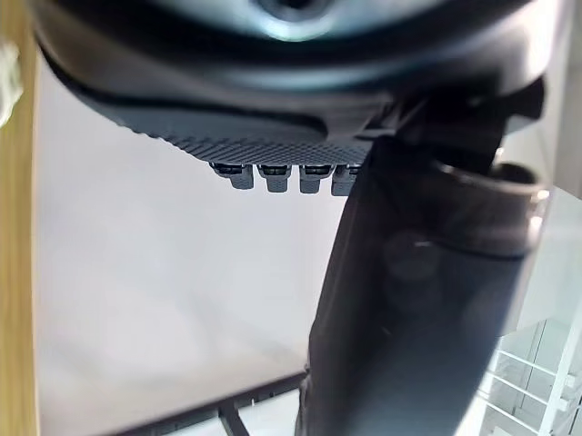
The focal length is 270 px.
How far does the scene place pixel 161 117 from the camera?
49 millimetres

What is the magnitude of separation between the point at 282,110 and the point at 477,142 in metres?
0.031

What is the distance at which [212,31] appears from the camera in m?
0.036

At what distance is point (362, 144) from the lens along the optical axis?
0.054 meters

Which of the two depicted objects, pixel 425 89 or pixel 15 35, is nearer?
pixel 425 89

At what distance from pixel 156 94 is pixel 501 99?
0.177 ft

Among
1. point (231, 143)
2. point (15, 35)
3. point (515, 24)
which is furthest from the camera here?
point (15, 35)

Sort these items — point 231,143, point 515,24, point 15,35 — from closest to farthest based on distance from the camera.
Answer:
point 515,24
point 231,143
point 15,35

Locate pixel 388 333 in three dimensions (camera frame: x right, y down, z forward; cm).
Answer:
(1.5, 1.8, 4.8)

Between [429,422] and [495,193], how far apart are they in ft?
0.138

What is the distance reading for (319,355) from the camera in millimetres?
59

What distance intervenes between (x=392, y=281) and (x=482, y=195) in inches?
0.77

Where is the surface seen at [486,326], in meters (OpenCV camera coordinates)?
(0.031, 0.016, 0.046)

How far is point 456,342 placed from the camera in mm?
46

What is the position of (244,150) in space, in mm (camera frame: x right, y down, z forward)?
(-14, -20, 66)

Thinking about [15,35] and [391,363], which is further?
[15,35]

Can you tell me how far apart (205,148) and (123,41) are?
3.2 centimetres

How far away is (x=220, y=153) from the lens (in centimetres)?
7.1

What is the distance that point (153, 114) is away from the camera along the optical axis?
0.048m

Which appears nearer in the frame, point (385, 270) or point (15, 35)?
point (385, 270)

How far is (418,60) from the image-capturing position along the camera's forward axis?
0.125 ft

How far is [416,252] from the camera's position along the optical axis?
0.150ft

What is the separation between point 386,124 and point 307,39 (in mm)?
18
